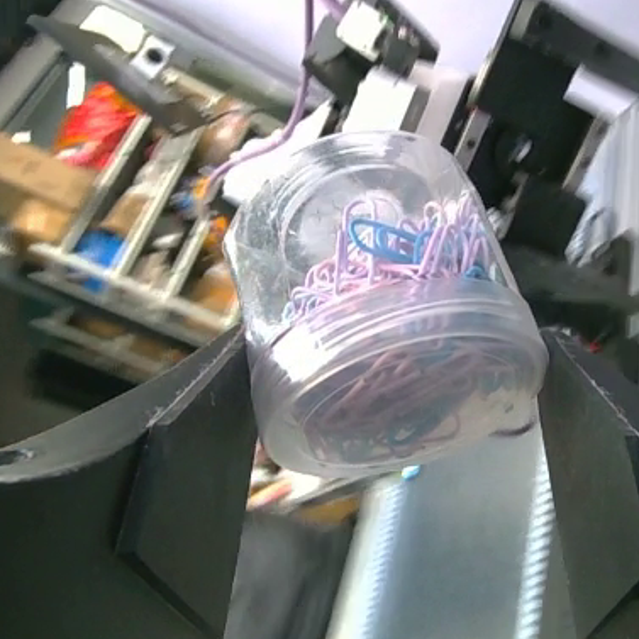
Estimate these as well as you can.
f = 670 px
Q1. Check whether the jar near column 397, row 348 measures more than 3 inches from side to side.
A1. no

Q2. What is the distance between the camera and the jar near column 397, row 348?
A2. Roughly 0.114 metres from the viewpoint.

